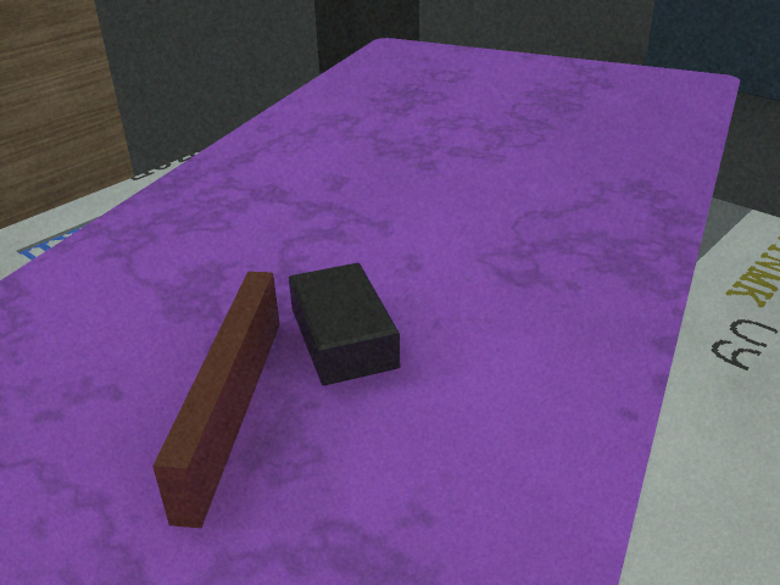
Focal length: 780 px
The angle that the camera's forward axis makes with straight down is 56 degrees.
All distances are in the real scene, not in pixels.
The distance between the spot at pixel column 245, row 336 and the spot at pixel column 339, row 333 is 30 mm.
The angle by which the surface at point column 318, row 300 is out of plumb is 90 degrees.
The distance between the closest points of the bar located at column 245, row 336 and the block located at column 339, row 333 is 6 mm.
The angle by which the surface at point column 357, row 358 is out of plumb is 0 degrees.
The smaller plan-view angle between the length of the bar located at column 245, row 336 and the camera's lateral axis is 84 degrees.
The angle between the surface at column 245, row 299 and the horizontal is 0 degrees.
